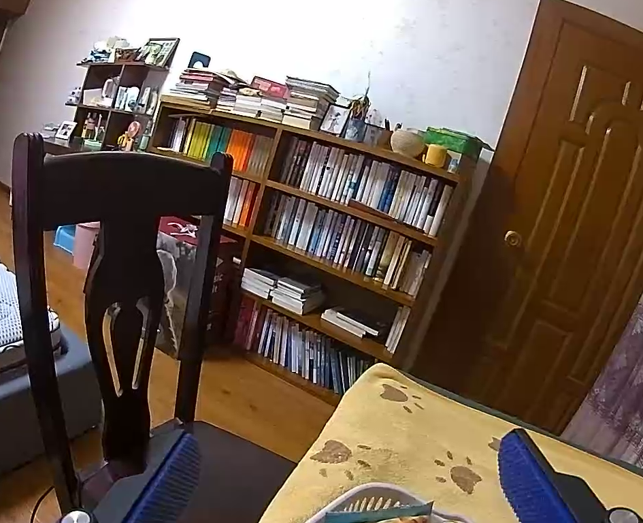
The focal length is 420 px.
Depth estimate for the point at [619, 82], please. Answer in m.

1.37 m

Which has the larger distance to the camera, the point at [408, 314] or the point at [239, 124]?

the point at [239, 124]

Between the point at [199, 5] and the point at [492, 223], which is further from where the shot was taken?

the point at [199, 5]

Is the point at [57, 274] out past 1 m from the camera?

yes

